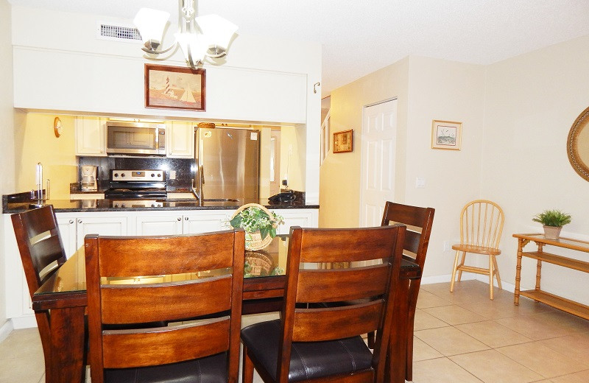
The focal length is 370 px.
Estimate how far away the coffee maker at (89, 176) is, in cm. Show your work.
Opposite edges: (89, 165), (89, 191)
True size ≈ 32.8 cm
Size in pixels = 191 - 165 = 26 px
Distance = focal length · true size / size in pixels = 370 · 32.8 / 26 = 466.8 cm
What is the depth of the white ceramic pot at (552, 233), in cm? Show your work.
Opposite edges: (543, 228), (562, 228)
True size ≈ 17.1 cm
Size in pixels = 562 - 543 = 19 px
Distance = focal length · true size / size in pixels = 370 · 17.1 / 19 = 333.0 cm
